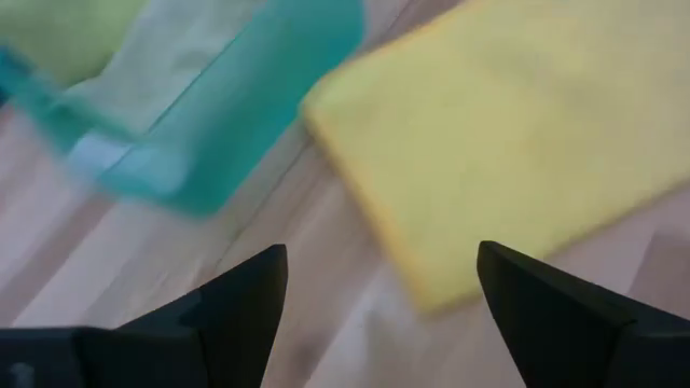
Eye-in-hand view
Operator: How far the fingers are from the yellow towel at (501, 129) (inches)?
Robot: 4.2
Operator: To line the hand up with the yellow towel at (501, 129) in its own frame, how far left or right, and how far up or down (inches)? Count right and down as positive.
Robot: 2.6, -1.1
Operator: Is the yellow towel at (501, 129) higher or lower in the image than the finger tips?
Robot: higher
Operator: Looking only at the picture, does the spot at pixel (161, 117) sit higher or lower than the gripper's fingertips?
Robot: higher
